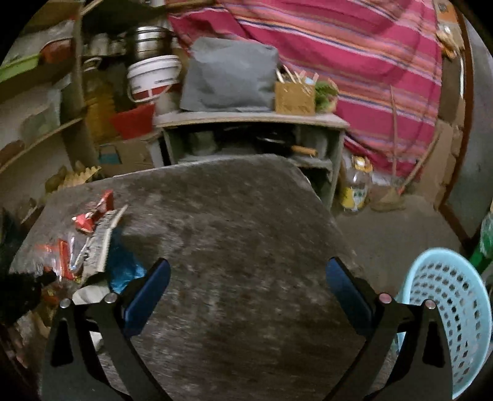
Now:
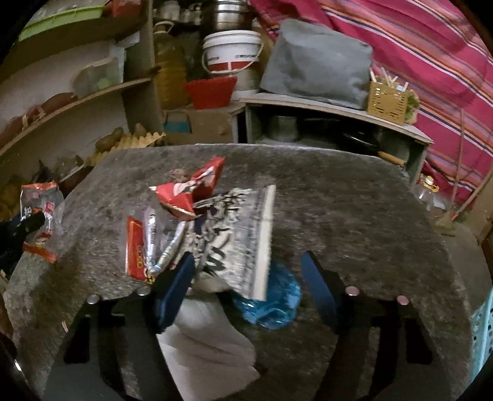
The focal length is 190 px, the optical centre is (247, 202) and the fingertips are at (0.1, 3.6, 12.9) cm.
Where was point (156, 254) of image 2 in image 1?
[74, 260]
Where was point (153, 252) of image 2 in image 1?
[72, 258]
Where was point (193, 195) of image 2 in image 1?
[93, 219]
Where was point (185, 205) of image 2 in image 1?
[88, 227]
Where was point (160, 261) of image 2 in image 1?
[75, 263]
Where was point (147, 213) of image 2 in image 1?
[70, 235]
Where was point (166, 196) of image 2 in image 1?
[81, 222]
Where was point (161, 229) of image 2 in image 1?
[77, 244]
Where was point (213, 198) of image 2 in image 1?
[99, 219]
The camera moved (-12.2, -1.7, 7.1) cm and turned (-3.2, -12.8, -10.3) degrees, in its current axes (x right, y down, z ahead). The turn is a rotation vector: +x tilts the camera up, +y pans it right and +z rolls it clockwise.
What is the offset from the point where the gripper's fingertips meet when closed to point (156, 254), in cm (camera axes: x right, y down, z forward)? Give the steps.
In image 1: (74, 260)
Lens distortion: too large to triangulate
Estimated depth ≈ 14.6 cm
Right of the camera ≈ -7.8 cm
Down from the camera ≈ 4.5 cm
From the fingertips = (right, down, depth) − fingertips = (-7.8, 4.5, 14.6) − (0.1, 3.6, 12.9) = (-7.9, 0.9, 1.7) cm
Would closing now pinch that exact spot? no
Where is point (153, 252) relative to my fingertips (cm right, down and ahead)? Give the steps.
In image 1: (72, 258)
Lens distortion: too large to triangulate
Estimated depth ≈ 14.7 cm
Right of the camera ≈ -8.2 cm
Down from the camera ≈ 4.3 cm
From the fingertips = (right, down, depth) − fingertips = (-8.2, 4.3, 14.7) − (0.1, 3.6, 12.9) = (-8.3, 0.7, 1.8) cm
Would closing now pinch that exact spot? no
